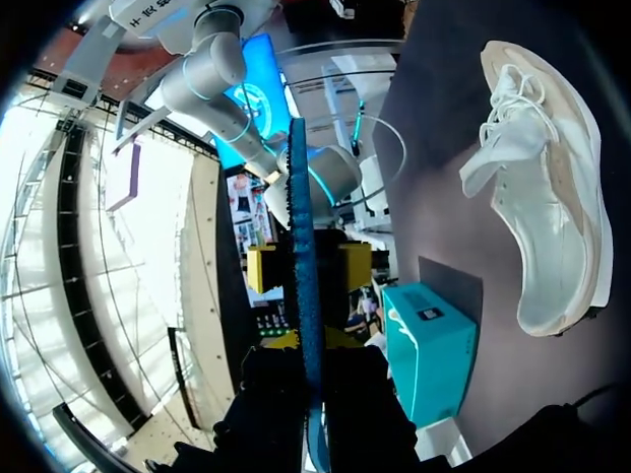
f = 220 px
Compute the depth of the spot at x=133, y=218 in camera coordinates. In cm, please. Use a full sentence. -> The camera sees the spot at x=133, y=218 at a depth of 368 cm.
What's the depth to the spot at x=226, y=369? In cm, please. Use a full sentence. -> The spot at x=226, y=369 sits 534 cm from the camera.
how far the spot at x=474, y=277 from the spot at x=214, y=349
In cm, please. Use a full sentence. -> As the crow flies, the spot at x=474, y=277 to the spot at x=214, y=349 is 683 cm.
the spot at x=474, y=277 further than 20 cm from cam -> Yes.
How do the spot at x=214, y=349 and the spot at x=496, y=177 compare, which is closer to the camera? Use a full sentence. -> Out of the spot at x=214, y=349 and the spot at x=496, y=177, closest to the camera is the spot at x=496, y=177.
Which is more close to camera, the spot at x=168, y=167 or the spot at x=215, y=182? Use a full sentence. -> For the spot at x=168, y=167 versus the spot at x=215, y=182, closer to the camera is the spot at x=168, y=167.
